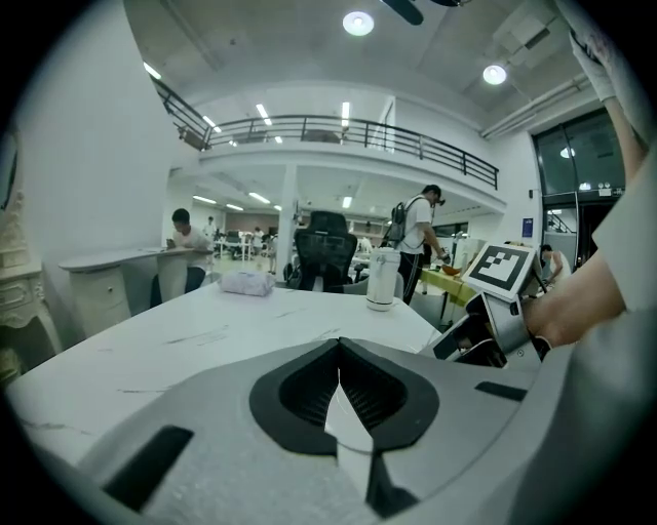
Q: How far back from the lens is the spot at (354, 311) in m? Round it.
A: 0.4
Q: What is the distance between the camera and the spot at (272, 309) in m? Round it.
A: 0.4
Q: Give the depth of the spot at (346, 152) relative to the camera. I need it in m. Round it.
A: 2.7
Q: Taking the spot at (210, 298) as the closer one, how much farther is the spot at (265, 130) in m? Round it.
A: 2.5
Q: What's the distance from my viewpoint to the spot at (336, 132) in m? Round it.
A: 2.9
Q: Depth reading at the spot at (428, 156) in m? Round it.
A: 3.0
